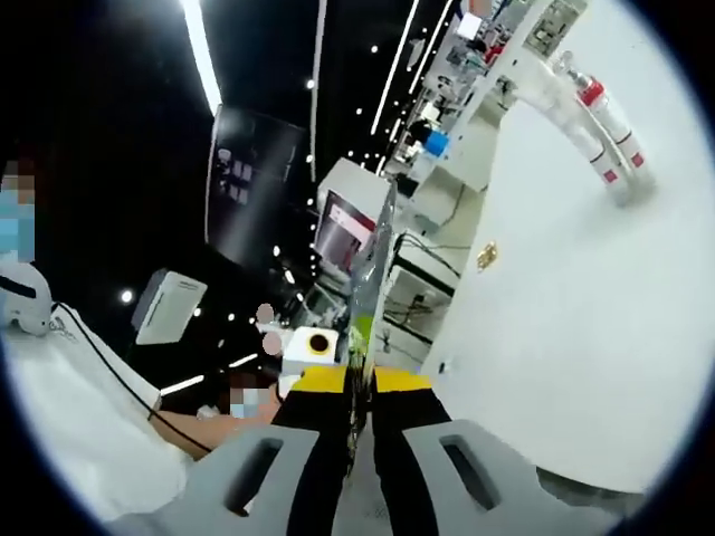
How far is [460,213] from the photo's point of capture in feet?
10.585

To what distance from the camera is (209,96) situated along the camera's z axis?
1.192 meters

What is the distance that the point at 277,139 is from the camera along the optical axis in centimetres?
56.2

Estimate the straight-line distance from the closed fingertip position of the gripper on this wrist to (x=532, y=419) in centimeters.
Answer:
20.6

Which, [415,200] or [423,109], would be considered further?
[423,109]

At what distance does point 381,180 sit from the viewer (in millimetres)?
4628

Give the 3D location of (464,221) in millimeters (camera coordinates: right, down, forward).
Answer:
(1415, -576, 2951)

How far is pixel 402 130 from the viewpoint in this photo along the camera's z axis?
5161 millimetres

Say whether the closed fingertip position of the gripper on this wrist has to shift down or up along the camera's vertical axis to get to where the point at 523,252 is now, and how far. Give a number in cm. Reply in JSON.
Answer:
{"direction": "up", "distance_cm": 7.5}

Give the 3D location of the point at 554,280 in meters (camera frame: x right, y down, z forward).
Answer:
(0.267, 0.023, 0.242)

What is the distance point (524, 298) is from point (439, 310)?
6.304 ft

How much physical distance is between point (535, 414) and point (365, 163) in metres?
5.658

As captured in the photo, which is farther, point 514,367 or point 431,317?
point 431,317

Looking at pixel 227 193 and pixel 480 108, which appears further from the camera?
pixel 480 108

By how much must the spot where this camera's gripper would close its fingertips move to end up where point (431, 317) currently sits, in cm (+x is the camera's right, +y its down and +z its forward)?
(68.5, 46.1, 204.3)

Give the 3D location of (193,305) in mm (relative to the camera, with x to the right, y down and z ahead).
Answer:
(-2082, 519, 2414)

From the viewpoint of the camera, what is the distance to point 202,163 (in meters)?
1.902

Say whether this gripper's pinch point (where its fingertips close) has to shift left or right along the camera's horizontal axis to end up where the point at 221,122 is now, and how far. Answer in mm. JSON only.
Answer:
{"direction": "left", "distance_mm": 447}

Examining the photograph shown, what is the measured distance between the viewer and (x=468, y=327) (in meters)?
0.400

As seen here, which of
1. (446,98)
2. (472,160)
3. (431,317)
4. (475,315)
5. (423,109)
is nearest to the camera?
(475,315)

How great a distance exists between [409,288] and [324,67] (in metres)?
3.172

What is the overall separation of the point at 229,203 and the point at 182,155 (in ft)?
5.528

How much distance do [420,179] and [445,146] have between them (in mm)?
725

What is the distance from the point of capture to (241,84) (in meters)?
1.633

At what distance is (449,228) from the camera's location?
11.210ft

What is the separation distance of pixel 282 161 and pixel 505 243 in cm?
60.5

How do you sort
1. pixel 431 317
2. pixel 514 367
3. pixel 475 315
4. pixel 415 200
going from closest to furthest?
pixel 514 367 → pixel 475 315 → pixel 431 317 → pixel 415 200
